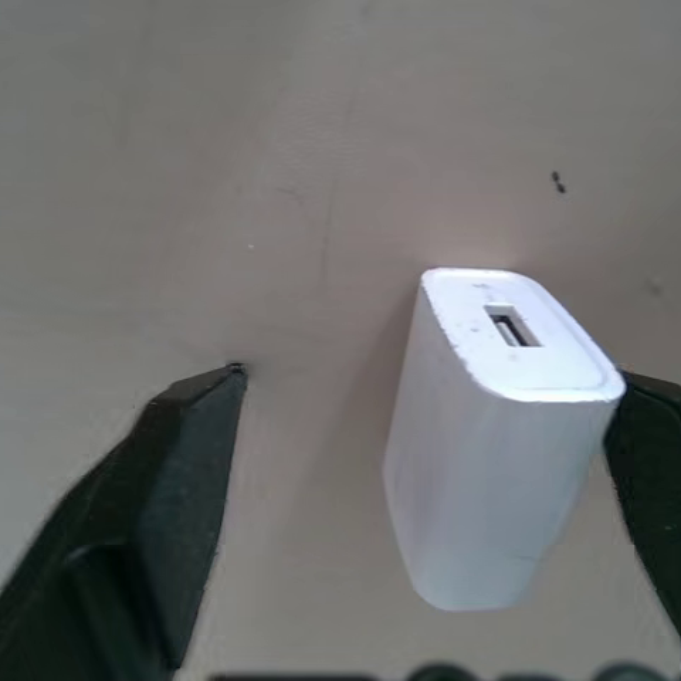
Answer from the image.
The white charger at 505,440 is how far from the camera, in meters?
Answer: 0.079 m.
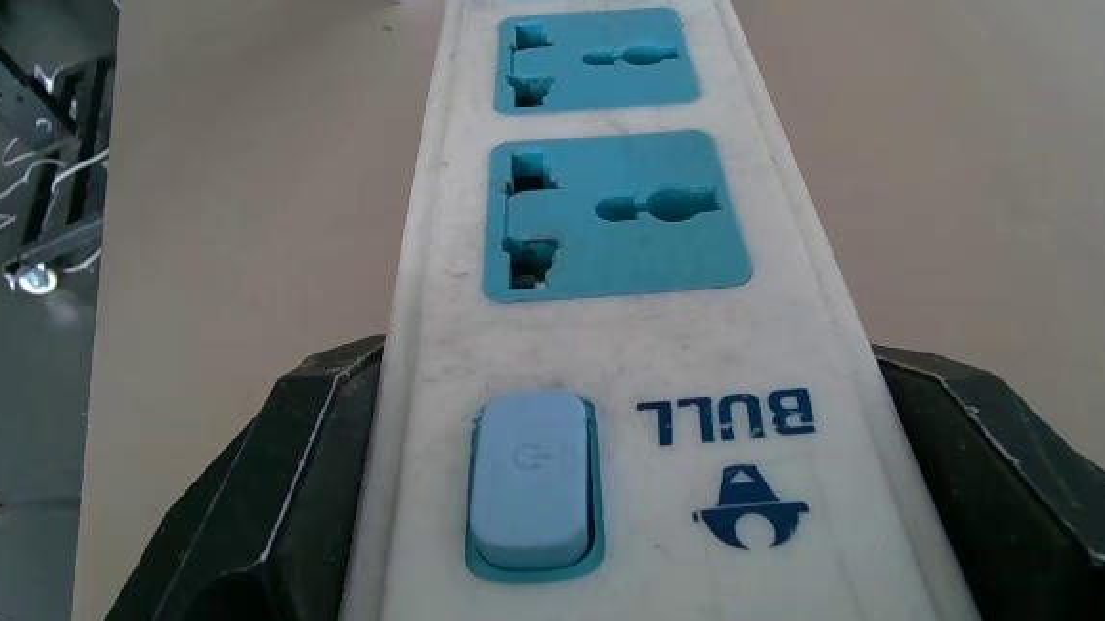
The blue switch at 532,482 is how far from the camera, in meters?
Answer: 0.068 m.
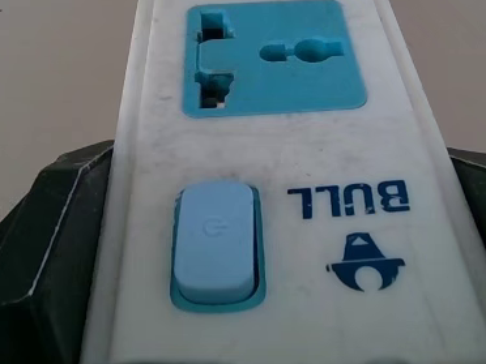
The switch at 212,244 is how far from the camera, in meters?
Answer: 0.071 m.
